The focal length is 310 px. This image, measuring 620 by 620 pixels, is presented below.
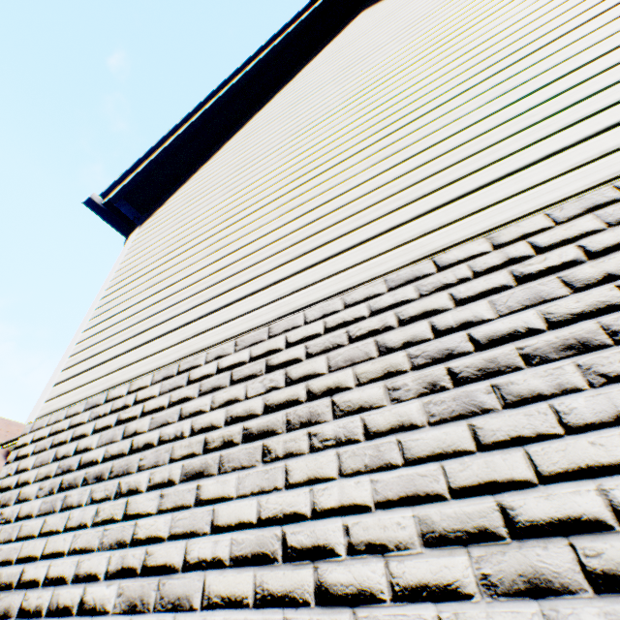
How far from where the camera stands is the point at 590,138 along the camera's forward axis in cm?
154

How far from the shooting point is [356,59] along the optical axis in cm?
423

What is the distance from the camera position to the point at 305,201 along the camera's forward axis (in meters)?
2.64

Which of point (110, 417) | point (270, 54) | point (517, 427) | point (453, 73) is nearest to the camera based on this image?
point (517, 427)

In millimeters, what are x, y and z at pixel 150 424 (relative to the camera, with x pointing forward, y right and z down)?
(1967, -1011, 728)

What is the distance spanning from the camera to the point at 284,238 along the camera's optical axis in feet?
8.07

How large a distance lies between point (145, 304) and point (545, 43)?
3881mm

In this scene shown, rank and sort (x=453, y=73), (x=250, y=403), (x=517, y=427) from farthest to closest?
(x=453, y=73) → (x=250, y=403) → (x=517, y=427)

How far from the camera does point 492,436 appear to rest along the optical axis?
1039mm

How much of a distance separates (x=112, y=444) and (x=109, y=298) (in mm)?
2205

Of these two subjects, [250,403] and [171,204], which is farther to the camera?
[171,204]

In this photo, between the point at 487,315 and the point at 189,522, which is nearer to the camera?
the point at 487,315

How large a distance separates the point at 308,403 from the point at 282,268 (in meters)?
1.08

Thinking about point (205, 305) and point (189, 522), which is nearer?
point (189, 522)

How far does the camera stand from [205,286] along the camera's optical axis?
2662 millimetres

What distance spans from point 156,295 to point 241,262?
42.8 inches

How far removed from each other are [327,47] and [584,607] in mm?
7168

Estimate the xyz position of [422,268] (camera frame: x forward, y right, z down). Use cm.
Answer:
(159, 58, -21)

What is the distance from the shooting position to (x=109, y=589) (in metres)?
1.43

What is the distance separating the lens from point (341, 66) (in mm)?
4418

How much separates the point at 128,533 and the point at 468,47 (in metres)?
4.34

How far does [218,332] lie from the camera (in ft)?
7.13

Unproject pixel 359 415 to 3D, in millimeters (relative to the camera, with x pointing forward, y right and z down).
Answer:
(1312, 211, 445)
